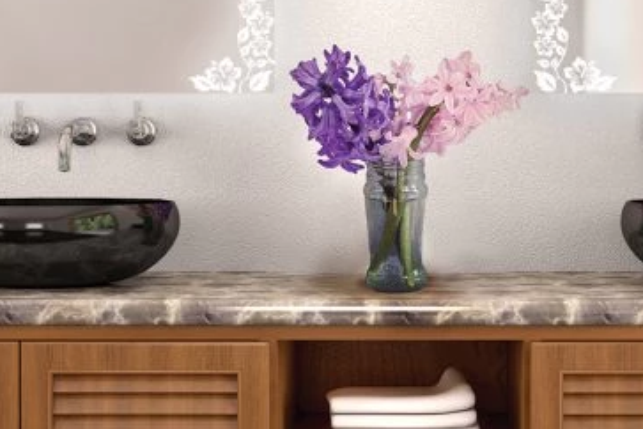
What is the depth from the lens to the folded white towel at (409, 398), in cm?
218.6
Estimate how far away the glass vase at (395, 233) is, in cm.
227.3
